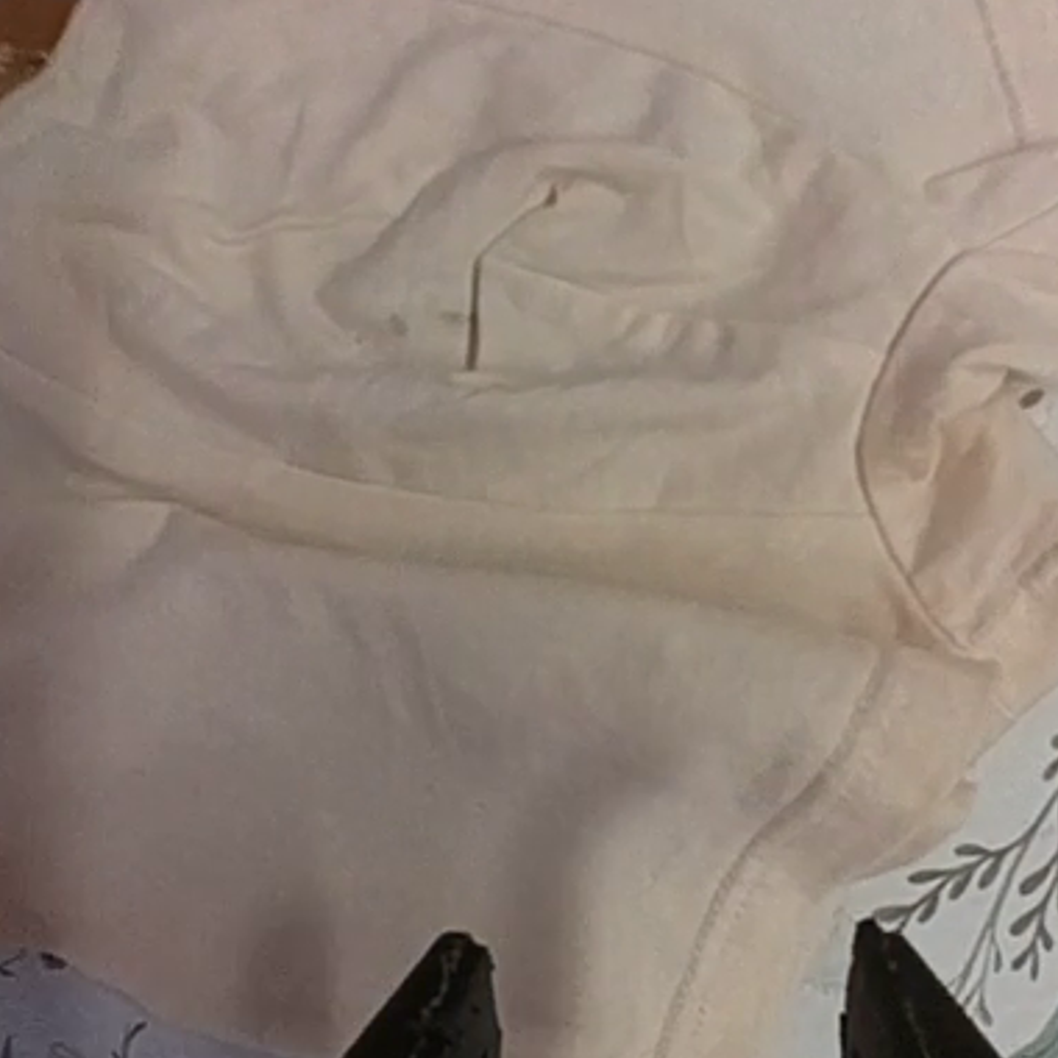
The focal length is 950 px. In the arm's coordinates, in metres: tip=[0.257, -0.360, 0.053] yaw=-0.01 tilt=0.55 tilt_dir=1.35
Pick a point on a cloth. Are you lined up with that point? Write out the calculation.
Cloth: pixel (469, 483)
Where the gripper would land: (633, 852)
Error right in the picture ≈ -0.026 m
Error up in the picture ≈ 0.059 m
Picture right, in the arm's axes = (cos(yaw), sin(yaw)) = (cos(-0.01), sin(-0.01)) = (1.000, -0.010)
Picture up, in the arm's axes = (-sin(yaw), cos(yaw)) = (0.010, 1.000)
Move = error right × picture right + error up × picture up = -0.026 × (1.000, -0.010) + 0.059 × (0.010, 1.000) = (-0.025, 0.059) m
Target = tip + move = (0.257, -0.360) + (-0.025, 0.059) = (0.232, -0.301) m
Length of the move = √((-0.025)² + 0.059²) = 0.064 m
Lined up (within 0.02 m)? 0.064 ≥ 0.02, so no
